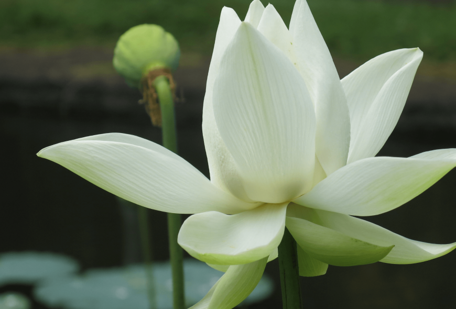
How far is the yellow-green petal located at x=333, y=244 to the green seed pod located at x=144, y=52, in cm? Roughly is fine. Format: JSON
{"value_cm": 23}
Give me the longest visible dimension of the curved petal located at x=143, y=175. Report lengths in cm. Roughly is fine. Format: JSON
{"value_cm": 9}
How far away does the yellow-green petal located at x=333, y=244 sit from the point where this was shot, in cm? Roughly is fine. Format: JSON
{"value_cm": 26}
